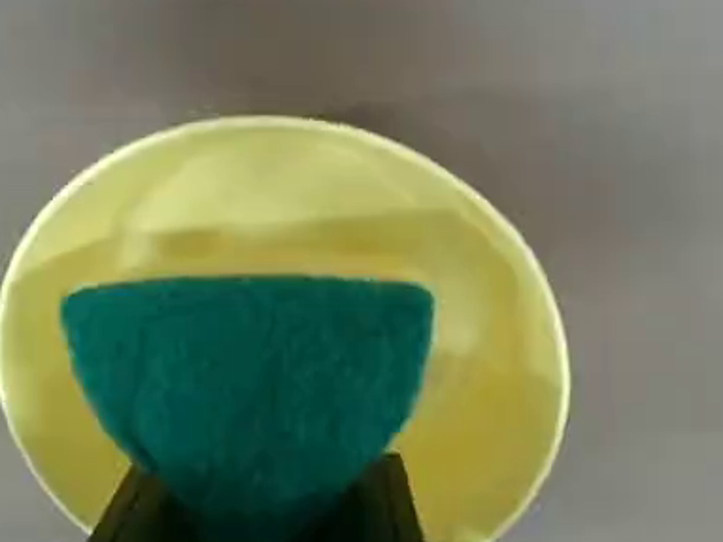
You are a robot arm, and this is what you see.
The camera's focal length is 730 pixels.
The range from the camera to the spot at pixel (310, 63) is 17cm.
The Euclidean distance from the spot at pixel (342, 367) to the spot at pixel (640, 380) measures 11cm.
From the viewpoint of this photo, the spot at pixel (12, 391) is 15cm away.
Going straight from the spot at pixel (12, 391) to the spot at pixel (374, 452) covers 8cm.
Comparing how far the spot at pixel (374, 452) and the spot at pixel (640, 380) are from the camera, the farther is the spot at pixel (640, 380).
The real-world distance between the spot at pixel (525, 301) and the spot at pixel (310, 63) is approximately 7cm.
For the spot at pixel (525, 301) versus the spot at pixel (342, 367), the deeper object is the spot at pixel (525, 301).
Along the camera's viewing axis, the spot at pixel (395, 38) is 17cm out.
